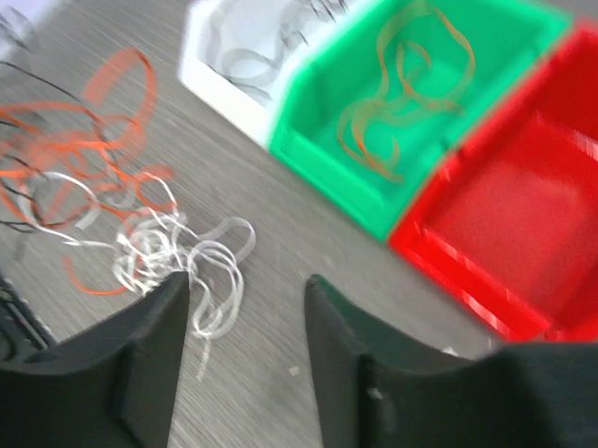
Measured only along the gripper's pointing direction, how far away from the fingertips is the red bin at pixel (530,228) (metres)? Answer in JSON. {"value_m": 0.107}
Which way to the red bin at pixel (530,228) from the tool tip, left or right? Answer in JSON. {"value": "right"}
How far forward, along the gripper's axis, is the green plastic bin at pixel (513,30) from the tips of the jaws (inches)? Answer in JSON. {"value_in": 8.2}
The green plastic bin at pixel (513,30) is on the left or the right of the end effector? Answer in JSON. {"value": "right"}
